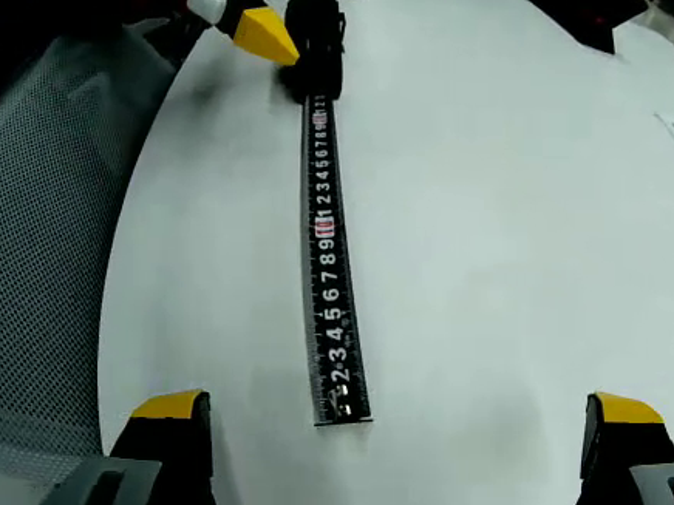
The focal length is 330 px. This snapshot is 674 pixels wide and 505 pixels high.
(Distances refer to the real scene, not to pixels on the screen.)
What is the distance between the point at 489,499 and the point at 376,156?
0.703ft

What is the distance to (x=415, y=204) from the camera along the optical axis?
0.191m

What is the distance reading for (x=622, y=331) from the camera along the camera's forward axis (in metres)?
0.136

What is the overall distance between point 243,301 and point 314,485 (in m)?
0.102

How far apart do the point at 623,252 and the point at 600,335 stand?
0.067m

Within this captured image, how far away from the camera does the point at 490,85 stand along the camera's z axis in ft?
0.794

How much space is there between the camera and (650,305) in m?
0.138

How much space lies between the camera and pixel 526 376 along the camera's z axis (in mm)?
137

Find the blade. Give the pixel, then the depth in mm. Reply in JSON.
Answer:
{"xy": [325, 258], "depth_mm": 171}

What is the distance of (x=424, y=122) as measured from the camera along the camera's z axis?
0.223 meters

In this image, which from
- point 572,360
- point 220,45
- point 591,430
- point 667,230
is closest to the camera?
point 591,430

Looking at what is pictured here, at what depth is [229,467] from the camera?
0.439ft

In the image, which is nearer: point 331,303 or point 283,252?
point 331,303

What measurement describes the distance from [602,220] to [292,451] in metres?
0.238

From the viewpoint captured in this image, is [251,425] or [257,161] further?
[257,161]

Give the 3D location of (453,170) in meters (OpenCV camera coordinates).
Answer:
(0.076, -0.054, 0.200)

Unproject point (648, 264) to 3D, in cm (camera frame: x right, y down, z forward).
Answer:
(21.2, 1.3, 15.0)

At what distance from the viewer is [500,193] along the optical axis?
0.616 ft
